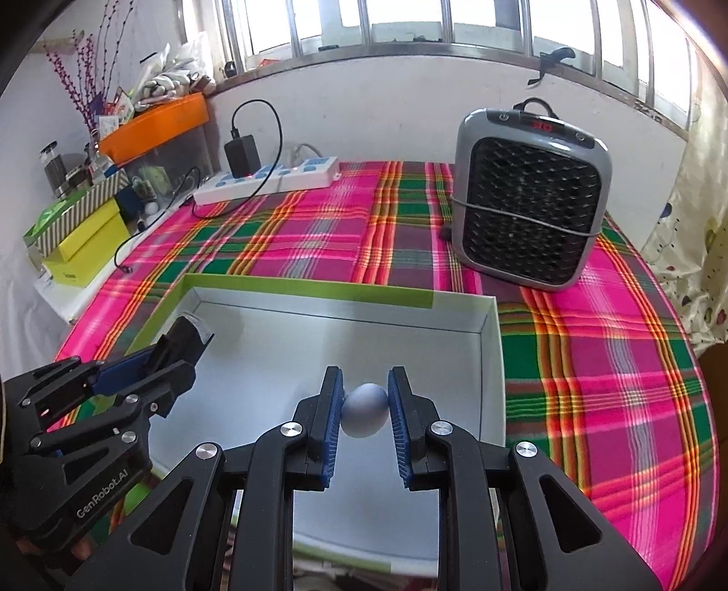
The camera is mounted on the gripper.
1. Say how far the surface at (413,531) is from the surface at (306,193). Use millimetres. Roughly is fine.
386 millimetres.
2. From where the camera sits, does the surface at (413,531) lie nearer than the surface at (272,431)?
No.
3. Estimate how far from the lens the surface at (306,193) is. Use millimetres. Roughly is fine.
363 millimetres.
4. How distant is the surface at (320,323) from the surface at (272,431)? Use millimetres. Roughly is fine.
123 millimetres.
